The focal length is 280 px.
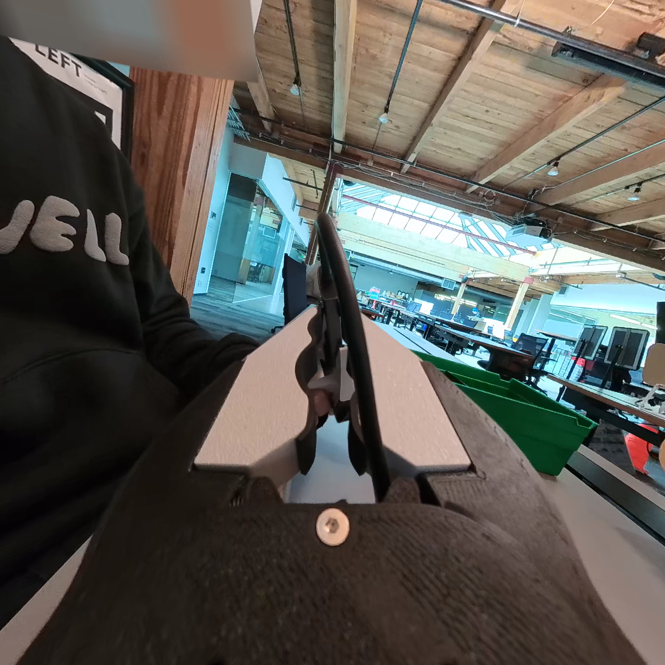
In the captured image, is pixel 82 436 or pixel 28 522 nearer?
pixel 28 522

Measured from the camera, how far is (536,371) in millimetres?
4600

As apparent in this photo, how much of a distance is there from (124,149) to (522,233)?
5.731 metres

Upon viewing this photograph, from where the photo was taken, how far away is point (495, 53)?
8.772 feet

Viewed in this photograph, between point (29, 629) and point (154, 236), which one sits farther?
point (154, 236)

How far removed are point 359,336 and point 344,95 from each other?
4.513 metres

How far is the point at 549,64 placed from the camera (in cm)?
264.4

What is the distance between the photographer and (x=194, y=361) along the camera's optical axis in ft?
1.234

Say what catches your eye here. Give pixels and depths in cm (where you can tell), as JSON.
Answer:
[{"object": "black sweatshirt", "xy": [72, 306], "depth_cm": 26.0}, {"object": "table", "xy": [611, 539], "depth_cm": 32.4}, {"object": "thin black curved band", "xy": [333, 251]}, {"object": "green bin", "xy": [522, 421], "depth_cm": 41.9}]

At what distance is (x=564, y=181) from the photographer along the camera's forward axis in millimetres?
4413

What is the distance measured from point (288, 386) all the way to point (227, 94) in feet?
3.373

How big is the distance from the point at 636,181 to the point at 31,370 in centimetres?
621.5

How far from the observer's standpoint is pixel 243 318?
4379 mm

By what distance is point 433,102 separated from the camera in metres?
3.520

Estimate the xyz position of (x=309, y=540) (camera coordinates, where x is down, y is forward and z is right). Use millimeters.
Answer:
(36, 48, -4)

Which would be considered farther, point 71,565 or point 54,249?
point 54,249

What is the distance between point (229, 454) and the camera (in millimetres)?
65

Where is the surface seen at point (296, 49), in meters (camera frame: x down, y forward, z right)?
(-3.322, 3.270, -0.424)
